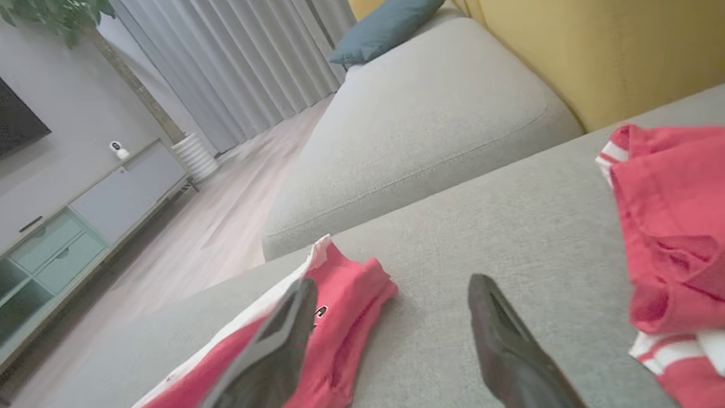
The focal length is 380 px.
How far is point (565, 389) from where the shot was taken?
64 mm

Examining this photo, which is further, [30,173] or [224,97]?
[224,97]

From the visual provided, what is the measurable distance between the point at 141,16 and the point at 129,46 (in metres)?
0.299

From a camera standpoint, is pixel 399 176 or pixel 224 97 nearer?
pixel 399 176

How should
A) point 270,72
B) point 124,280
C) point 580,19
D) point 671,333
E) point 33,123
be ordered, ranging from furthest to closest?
point 270,72
point 33,123
point 124,280
point 580,19
point 671,333

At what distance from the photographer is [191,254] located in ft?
6.448

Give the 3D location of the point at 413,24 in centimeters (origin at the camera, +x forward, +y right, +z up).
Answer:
(156.0, 20.3, 69.2)

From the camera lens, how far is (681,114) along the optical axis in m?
0.312

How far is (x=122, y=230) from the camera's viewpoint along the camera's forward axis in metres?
2.451

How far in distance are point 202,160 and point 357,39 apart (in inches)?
88.32

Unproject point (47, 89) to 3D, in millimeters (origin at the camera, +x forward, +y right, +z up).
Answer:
(2776, -2157, 782)

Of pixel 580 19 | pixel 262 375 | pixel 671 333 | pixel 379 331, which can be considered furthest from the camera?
pixel 580 19

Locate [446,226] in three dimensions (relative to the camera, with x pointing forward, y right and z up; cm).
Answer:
(32.4, 7.3, -2.0)

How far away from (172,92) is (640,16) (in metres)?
4.198

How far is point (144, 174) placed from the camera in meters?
2.781

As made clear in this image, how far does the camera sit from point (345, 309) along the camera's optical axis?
0.242 meters

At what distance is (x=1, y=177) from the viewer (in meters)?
2.291

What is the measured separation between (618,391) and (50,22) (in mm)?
3777

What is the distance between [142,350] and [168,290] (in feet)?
4.622

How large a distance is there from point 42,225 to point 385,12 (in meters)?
2.038

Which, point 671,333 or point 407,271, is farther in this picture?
point 407,271

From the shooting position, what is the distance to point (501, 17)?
0.961 meters

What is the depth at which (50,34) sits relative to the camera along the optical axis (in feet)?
9.696
